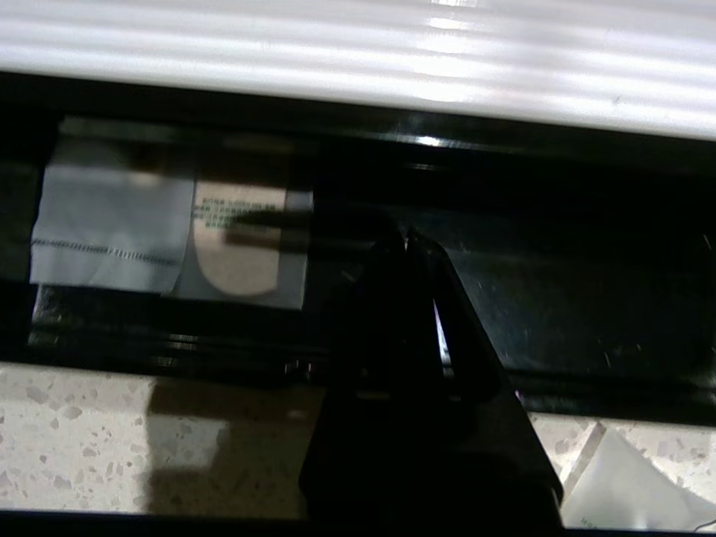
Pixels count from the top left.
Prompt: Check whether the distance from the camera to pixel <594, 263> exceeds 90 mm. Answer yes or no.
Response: Yes

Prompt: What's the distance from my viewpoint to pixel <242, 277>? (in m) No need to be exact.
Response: Around 0.14 m

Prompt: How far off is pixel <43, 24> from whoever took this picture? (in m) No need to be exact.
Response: Around 0.09 m

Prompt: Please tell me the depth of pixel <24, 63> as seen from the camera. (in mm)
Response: Around 88 mm

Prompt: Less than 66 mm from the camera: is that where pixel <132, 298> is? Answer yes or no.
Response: No

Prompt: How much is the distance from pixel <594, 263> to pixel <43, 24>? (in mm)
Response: Around 145 mm

